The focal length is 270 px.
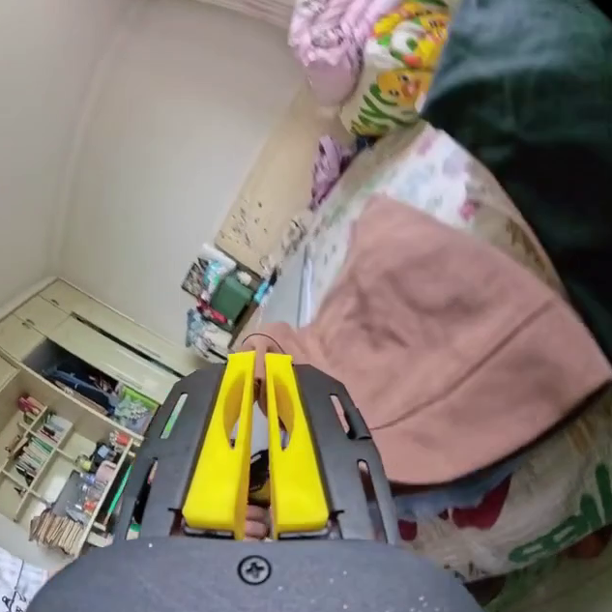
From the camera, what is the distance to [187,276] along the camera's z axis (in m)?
2.48

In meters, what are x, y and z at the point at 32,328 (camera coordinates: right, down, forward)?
(-2.658, 0.072, 1.833)

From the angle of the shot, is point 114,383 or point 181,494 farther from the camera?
point 114,383

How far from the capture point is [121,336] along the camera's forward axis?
2.45 metres

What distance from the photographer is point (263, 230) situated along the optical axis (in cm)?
219.3

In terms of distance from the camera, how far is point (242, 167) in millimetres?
2058

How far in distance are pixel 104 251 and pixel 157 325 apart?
0.99 m

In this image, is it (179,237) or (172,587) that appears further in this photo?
(179,237)

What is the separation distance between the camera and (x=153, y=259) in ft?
7.90

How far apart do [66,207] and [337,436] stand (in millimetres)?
3389

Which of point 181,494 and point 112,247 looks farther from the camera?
point 112,247

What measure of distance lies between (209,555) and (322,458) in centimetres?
4.0

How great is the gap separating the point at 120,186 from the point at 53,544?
9.948 feet

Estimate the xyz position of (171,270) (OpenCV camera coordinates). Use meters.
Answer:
(-1.275, -0.384, 2.456)

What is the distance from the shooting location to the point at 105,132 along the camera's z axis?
1.82 metres

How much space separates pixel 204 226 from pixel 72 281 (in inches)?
74.55

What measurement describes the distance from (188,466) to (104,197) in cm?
298.2

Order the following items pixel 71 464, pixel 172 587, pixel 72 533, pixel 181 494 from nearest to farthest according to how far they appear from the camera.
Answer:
pixel 172 587 < pixel 181 494 < pixel 72 533 < pixel 71 464

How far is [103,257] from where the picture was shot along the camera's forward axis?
7.858 ft

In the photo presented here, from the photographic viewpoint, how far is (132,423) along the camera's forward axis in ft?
6.33

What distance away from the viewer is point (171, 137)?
6.295 feet

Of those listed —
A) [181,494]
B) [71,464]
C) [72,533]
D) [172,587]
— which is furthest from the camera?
[71,464]

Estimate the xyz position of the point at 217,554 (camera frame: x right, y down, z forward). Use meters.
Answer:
(-0.015, 0.047, 0.036)
